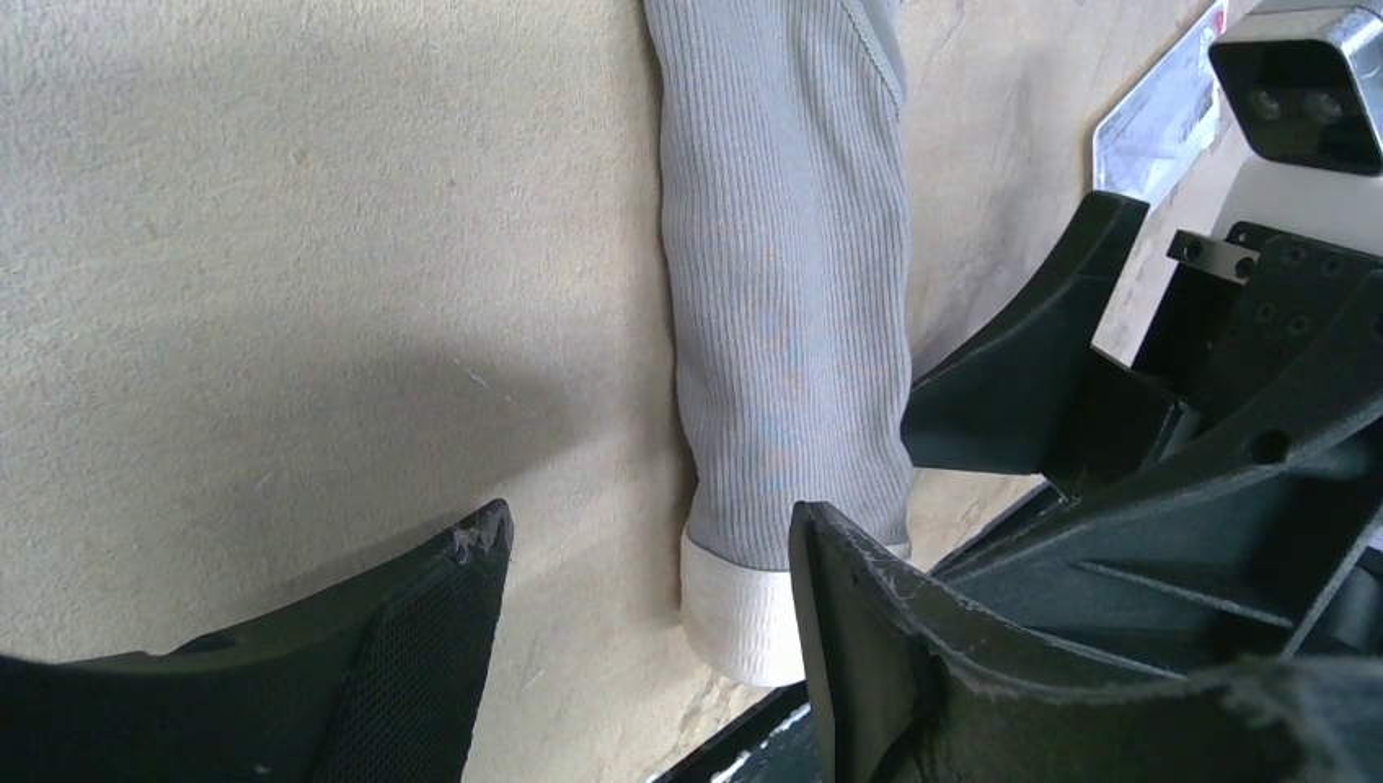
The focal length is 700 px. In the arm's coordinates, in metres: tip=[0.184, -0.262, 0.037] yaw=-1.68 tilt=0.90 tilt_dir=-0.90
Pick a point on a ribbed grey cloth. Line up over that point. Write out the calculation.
Ribbed grey cloth: at (785, 196)
Where the gripper would land: (580, 475)
Offset right in the image ~ 0.039 m
Offset up in the image ~ 0.066 m
Image right, in the arm's axes = (cos(yaw), sin(yaw)) = (cos(-1.68), sin(-1.68)) = (-0.109, -0.994)
Image up, in the arm's axes = (-sin(yaw), cos(yaw)) = (0.994, -0.109)
Move = offset right * image right + offset up * image up = 0.039 * (-0.109, -0.994) + 0.066 * (0.994, -0.109) = (0.061, -0.046) m
Goal = tip + move = (0.184, -0.262) + (0.061, -0.046) = (0.245, -0.308) m
Distance to move = sqrt(0.061**2 + (-0.046)**2) = 0.076 m
Lined up already (within 0.02 m)? 0.076 >= 0.02, so no
